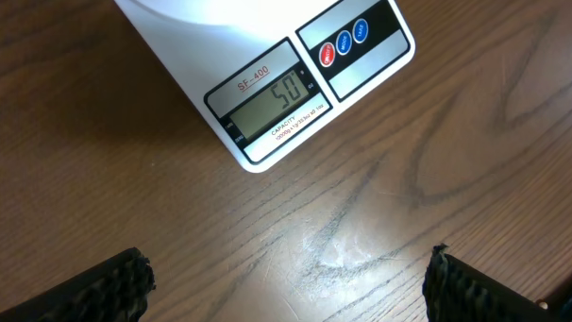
Of the two, the spot at pixel column 479, row 164 and the spot at pixel column 227, row 85, the farther is the spot at pixel column 479, row 164.
The spot at pixel column 439, row 232 and the spot at pixel column 75, row 316 are 9.7 inches apart.
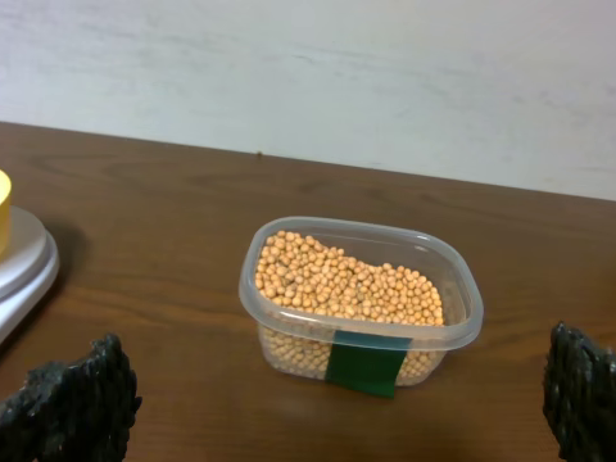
Of the two, the spot at pixel column 611, row 143 and the spot at pixel column 475, row 235, the farther is the spot at pixel column 611, row 143.
The spot at pixel column 578, row 365 and the spot at pixel column 247, row 48 are 21.4 inches apart.
